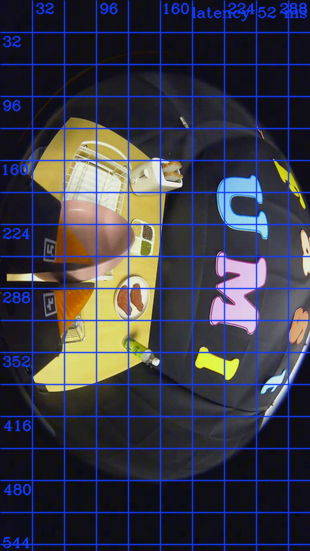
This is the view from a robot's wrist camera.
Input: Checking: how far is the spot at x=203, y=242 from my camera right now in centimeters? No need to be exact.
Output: around 62 centimetres
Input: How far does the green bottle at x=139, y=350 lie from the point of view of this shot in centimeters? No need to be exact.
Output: around 52 centimetres
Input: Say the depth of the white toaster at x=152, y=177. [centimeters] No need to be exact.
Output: around 41 centimetres
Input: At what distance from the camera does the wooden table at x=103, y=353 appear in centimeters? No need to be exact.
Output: around 50 centimetres
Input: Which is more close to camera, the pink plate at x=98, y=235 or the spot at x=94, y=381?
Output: the pink plate at x=98, y=235
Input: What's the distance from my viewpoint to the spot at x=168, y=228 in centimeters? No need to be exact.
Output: around 75 centimetres
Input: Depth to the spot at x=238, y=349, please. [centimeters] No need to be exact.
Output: around 49 centimetres
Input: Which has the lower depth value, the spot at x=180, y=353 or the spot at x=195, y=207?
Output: the spot at x=195, y=207
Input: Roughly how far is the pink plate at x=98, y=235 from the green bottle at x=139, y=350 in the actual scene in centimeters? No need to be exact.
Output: around 48 centimetres
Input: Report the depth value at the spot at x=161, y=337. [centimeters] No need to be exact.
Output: around 85 centimetres
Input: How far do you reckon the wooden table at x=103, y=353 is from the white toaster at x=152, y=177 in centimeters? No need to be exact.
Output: around 71 centimetres
